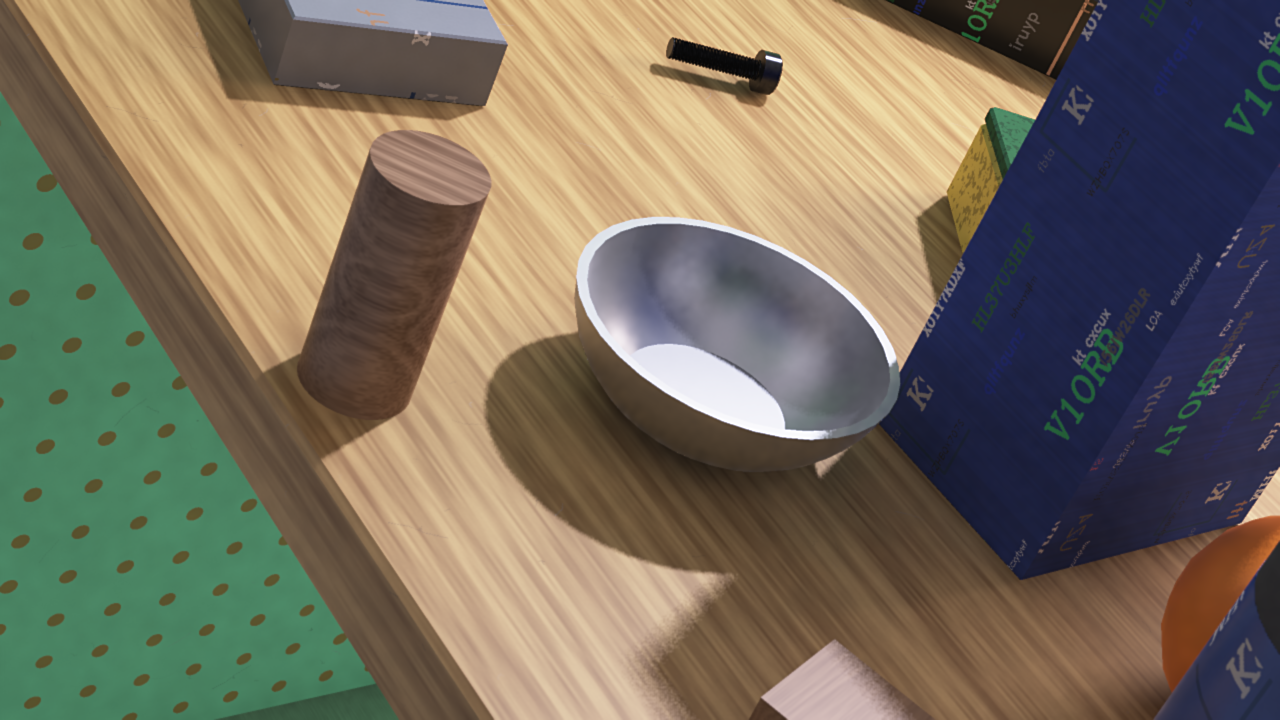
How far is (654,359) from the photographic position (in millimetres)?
635

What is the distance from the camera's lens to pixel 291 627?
156.6 centimetres

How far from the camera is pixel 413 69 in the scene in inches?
27.55

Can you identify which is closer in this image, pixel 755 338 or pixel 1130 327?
pixel 1130 327

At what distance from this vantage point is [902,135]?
0.810 metres

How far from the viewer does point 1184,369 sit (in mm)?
587

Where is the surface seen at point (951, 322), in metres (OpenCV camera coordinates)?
(0.088, -0.011, 0.628)

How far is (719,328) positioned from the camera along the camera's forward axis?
0.650 m

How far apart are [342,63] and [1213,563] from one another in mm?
302

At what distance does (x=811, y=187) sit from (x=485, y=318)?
0.556 ft

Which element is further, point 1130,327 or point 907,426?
point 907,426

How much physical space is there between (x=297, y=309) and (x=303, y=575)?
95.7 centimetres

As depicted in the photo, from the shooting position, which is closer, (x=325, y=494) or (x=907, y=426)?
(x=325, y=494)

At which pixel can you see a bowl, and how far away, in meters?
(730,345), 0.649 meters

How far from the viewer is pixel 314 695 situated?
1639 mm

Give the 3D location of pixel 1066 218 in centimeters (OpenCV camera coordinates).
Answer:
(11.3, -3.8, 59.2)

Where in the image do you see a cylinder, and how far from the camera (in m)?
[392, 273], 0.547 m

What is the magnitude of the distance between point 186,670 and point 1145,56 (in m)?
1.101

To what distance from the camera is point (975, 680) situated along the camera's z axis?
0.579 m
